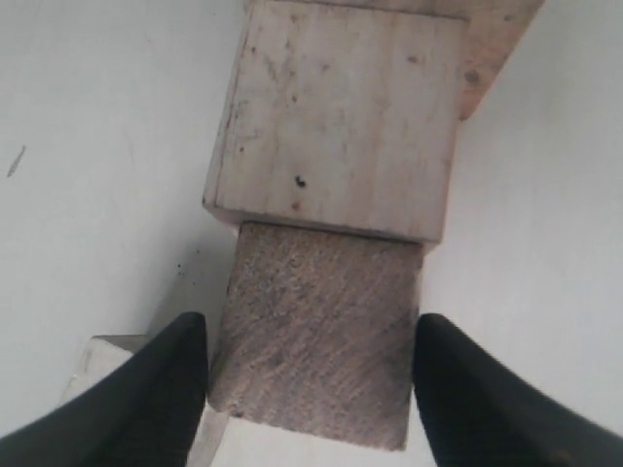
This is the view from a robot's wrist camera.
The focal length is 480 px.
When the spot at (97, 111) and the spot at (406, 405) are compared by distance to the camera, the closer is the spot at (406, 405).
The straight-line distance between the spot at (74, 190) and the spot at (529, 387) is 17 cm.
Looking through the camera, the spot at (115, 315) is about 17 cm away.
